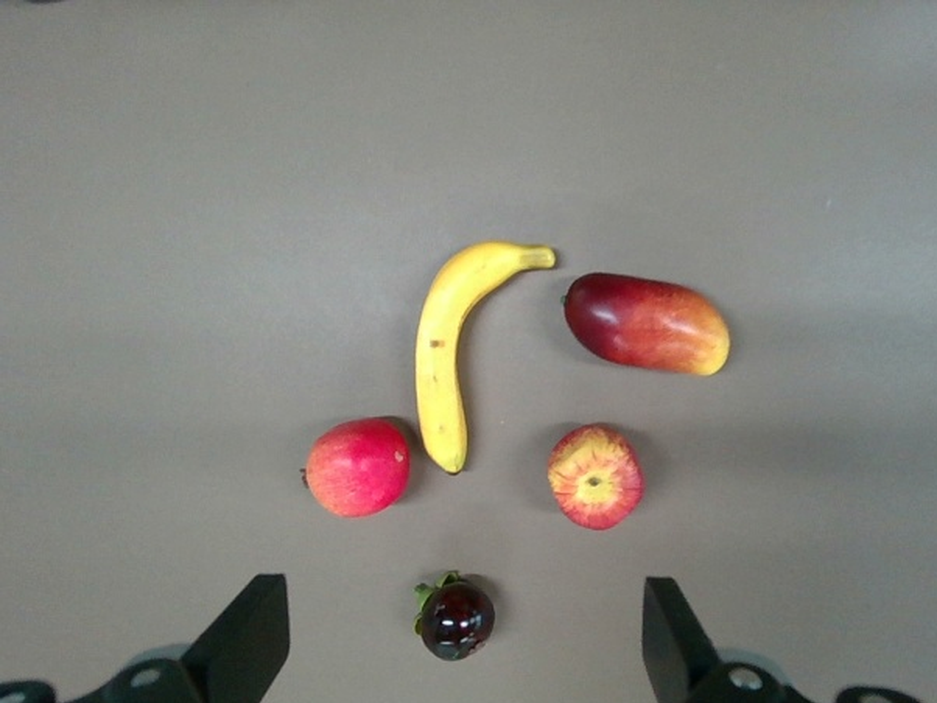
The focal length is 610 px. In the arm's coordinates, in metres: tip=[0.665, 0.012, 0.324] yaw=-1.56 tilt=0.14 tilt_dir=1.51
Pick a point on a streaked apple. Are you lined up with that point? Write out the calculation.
Streaked apple: at (593, 467)
Spot straight below the gripper: (548, 424)
Offset right in the image: about 0.036 m
Offset up in the image: about -0.020 m
Image right, in the arm's axes = (cos(yaw), sin(yaw)) = (cos(-1.56), sin(-1.56)) = (0.011, -1.000)
Image up, in the arm's axes = (-sin(yaw), cos(yaw)) = (1.000, 0.011)
Move = offset right * image right + offset up * image up = 0.036 * (0.011, -1.000) + (-0.020) * (1.000, 0.011) = (-0.020, -0.036) m
Target = tip + move = (0.665, 0.012) + (-0.020, -0.036) = (0.645, -0.024) m
Length of the move = sqrt((-0.020)^2 + (-0.036)^2) = 0.041 m
Lined up (within 0.02 m)? 0.041 >= 0.02, so no
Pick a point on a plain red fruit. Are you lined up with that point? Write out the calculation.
Plain red fruit: at (358, 467)
Spot straight below the gripper: (548, 424)
Offset right in the image: about -0.136 m
Offset up in the image: about -0.023 m
Image right, in the arm's axes = (cos(yaw), sin(yaw)) = (cos(-1.56), sin(-1.56)) = (0.011, -1.000)
Image up, in the arm's axes = (-sin(yaw), cos(yaw)) = (1.000, 0.011)
Move = offset right * image right + offset up * image up = -0.136 * (0.011, -1.000) + (-0.023) * (1.000, 0.011) = (-0.024, 0.136) m
Target = tip + move = (0.665, 0.012) + (-0.024, 0.136) = (0.641, 0.148) m
Length of the move = sqrt((-0.024)^2 + 0.136^2) = 0.138 m
Lined up (within 0.02 m)? 0.138 >= 0.02, so no
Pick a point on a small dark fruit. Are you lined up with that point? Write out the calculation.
Small dark fruit: at (455, 622)
Spot straight below the gripper: (548, 424)
Offset right in the image: about -0.072 m
Offset up in the image: about -0.150 m
Image right, in the arm's axes = (cos(yaw), sin(yaw)) = (cos(-1.56), sin(-1.56)) = (0.011, -1.000)
Image up, in the arm's axes = (-sin(yaw), cos(yaw)) = (1.000, 0.011)
Move = offset right * image right + offset up * image up = -0.072 * (0.011, -1.000) + (-0.150) * (1.000, 0.011) = (-0.151, 0.070) m
Target = tip + move = (0.665, 0.012) + (-0.151, 0.070) = (0.514, 0.082) m
Length of the move = sqrt((-0.151)^2 + 0.070^2) = 0.166 m
Lined up (within 0.02 m)? 0.166 >= 0.02, so no
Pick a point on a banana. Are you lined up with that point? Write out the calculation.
Banana: at (478, 268)
Spot straight below the gripper: (548, 424)
Offset right in the image: about -0.048 m
Offset up in the image: about 0.124 m
Image right, in the arm's axes = (cos(yaw), sin(yaw)) = (cos(-1.56), sin(-1.56)) = (0.011, -1.000)
Image up, in the arm's axes = (-sin(yaw), cos(yaw)) = (1.000, 0.011)
Move = offset right * image right + offset up * image up = -0.048 * (0.011, -1.000) + 0.124 * (1.000, 0.011) = (0.123, 0.049) m
Target = tip + move = (0.665, 0.012) + (0.123, 0.049) = (0.788, 0.061) m
Length of the move = sqrt(0.123^2 + 0.049^2) = 0.132 m
Lined up (within 0.02 m)? 0.132 >= 0.02, so no
